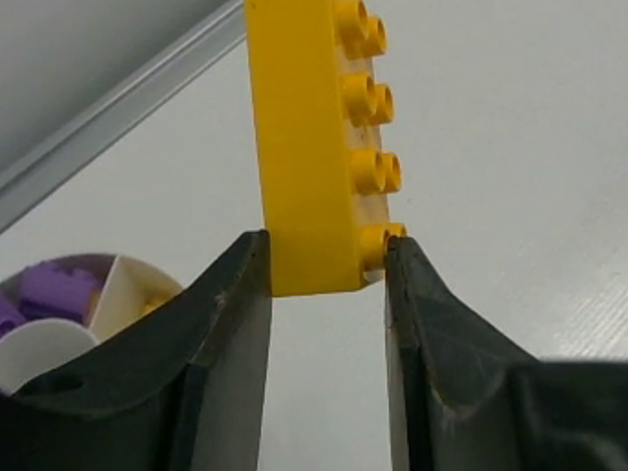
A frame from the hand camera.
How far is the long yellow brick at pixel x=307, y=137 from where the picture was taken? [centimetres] Roughly 14.5 centimetres.
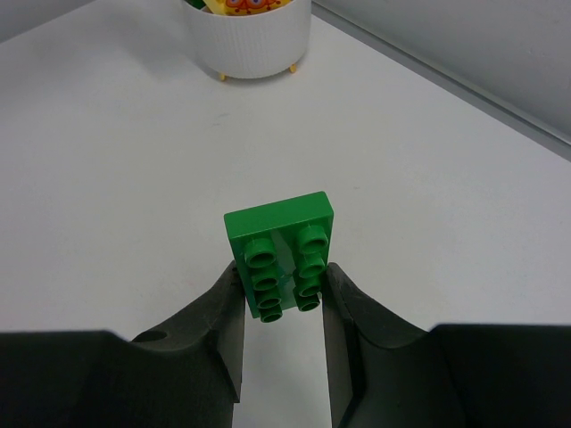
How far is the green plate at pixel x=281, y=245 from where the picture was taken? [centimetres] Roughly 10.7 centimetres.
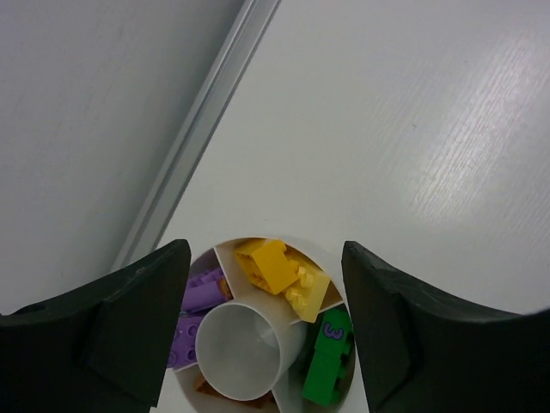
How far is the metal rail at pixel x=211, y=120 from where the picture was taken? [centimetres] Roughly 38.9 centimetres.
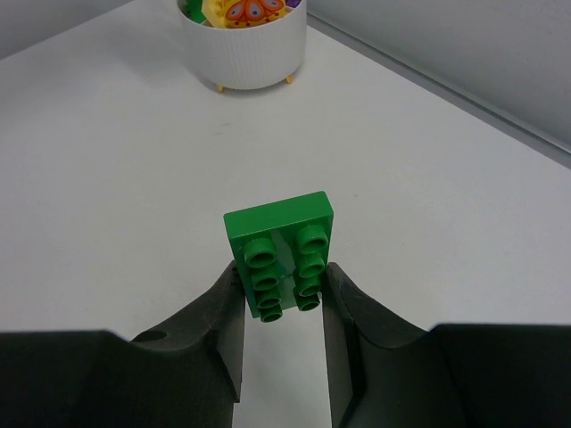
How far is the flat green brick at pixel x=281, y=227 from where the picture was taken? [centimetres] Roughly 10.1 centimetres.
